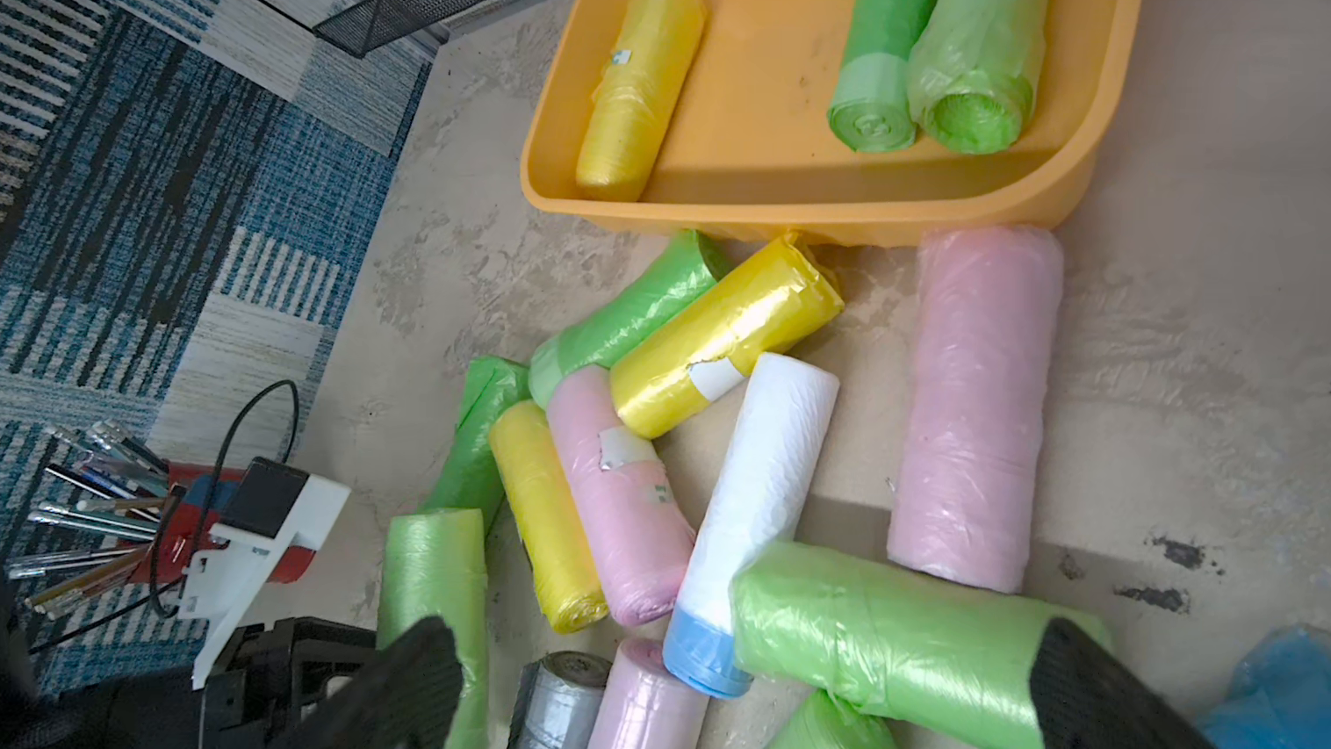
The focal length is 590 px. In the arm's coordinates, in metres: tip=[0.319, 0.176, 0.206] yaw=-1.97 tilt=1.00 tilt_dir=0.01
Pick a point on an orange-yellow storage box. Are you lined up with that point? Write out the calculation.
Orange-yellow storage box: at (770, 31)
Spot straight below the gripper: (969, 638)
Error right in the picture ≈ -0.086 m
Error up in the picture ≈ 0.349 m
Picture right, in the arm's axes = (cos(yaw), sin(yaw)) = (cos(-1.97), sin(-1.97)) = (-0.389, -0.921)
Picture up, in the arm's axes = (-sin(yaw), cos(yaw)) = (0.921, -0.389)
Move = error right × picture right + error up × picture up = -0.086 × (-0.389, -0.921) + 0.349 × (0.921, -0.389) = (0.355, -0.057) m
Target = tip + move = (0.319, 0.176) + (0.355, -0.057) = (0.674, 0.119) m
Distance to move = √(0.355² + (-0.057)²) = 0.360 m
Lined up (within 0.02 m)? 0.360 ≥ 0.02, so no
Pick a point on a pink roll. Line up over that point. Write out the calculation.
Pink roll: at (973, 405)
Spot straight below the gripper: (969, 638)
Error right in the picture ≈ 0.013 m
Error up in the picture ≈ 0.076 m
Picture right, in the arm's axes = (cos(yaw), sin(yaw)) = (cos(-1.97), sin(-1.97)) = (-0.389, -0.921)
Picture up, in the arm's axes = (-sin(yaw), cos(yaw)) = (0.921, -0.389)
Move = error right × picture right + error up × picture up = 0.013 × (-0.389, -0.921) + 0.076 × (0.921, -0.389) = (0.065, -0.042) m
Target = tip + move = (0.319, 0.176) + (0.065, -0.042) = (0.384, 0.134) m
Distance to move = √(0.065² + (-0.042)²) = 0.077 m
Lined up already (within 0.02 m)? 0.077 ≥ 0.02, so no
